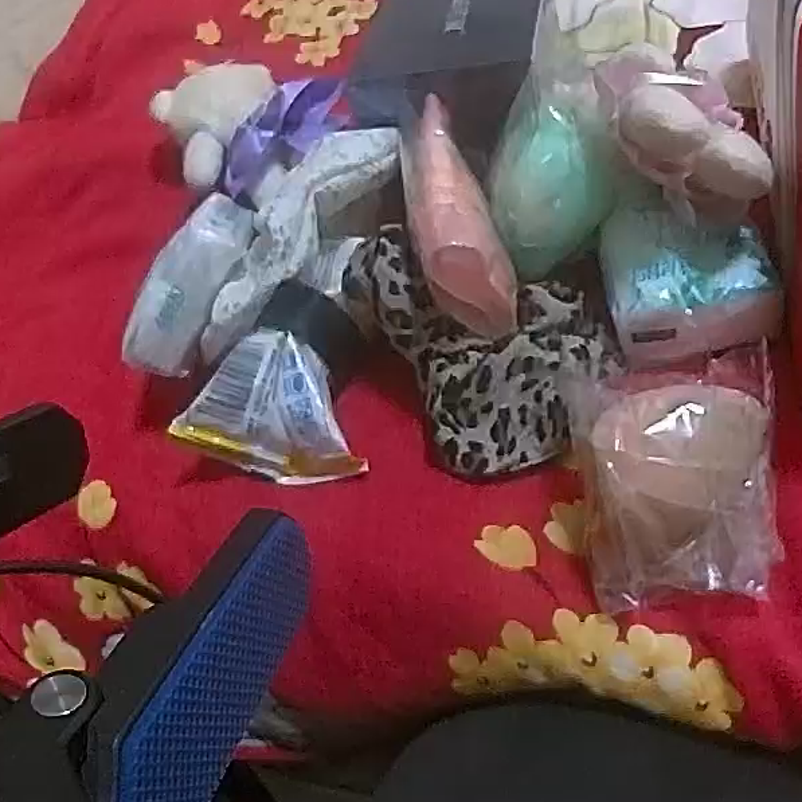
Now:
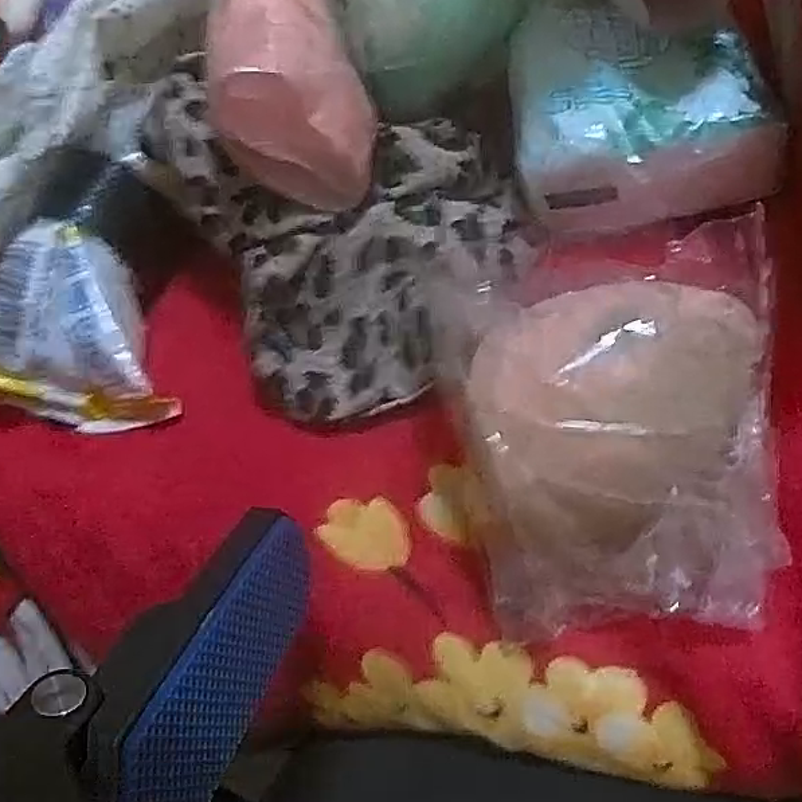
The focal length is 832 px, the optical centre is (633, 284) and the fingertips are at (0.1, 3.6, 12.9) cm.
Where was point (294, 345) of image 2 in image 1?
[460, 424]
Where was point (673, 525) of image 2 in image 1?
[714, 527]
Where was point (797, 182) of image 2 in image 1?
[788, 326]
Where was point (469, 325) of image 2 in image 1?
[596, 405]
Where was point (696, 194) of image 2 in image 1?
[725, 335]
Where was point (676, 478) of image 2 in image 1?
[716, 497]
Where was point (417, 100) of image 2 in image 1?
[542, 267]
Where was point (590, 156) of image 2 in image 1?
[660, 309]
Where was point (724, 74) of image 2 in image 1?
[745, 257]
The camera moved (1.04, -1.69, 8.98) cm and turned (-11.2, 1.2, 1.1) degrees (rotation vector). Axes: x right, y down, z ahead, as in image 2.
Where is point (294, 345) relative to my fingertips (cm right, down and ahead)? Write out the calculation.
Match in image 1: (460, 424)
Lens distortion: too large to triangulate
Depth by eye ≈ 15.3 cm
Right of the camera ≈ -6.6 cm
Down from the camera ≈ 1.2 cm
From the fingertips = (right, down, depth) − fingertips = (-6.6, 1.2, 15.3) − (0.1, 3.6, 12.9) = (-6.7, -2.4, 2.4) cm
Between the fingers? no
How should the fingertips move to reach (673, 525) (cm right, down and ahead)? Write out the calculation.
Match in image 1: (714, 527)
Lens distortion: small
With the camera's turn undone = (714, 527) rotated by (11.2, -1.2, -1.1) degrees = (697, 356)
Parallax in y = 356 − 525 = -169 px
Pixels from centre = 356 − 284 = 72 px
Depth = (focal length × move down − pixels from centre × move ahead) / parallax = (832 × (-1.69) − 72 × 8.98) / (-169) = (-1406.08 − 646.56) / (-169) = -2052.64 / (-169) = 12.1 cm
Right of the camera = (x − centre x) × depth / focal length = (673 − 633) × 12.1 / 832 = 0.6 cm
Down from the camera = (y − centre y) × depth / focal length = (525 − 284) × 12.1 / 832 = 3.5 cm
From the fingertips = (right, down, depth) − fingertips = (0.6, 3.5, 12.1) − (0.1, 3.6, 12.9) = (0.5, -0.1, -0.8) cm
Between the fingers? yes
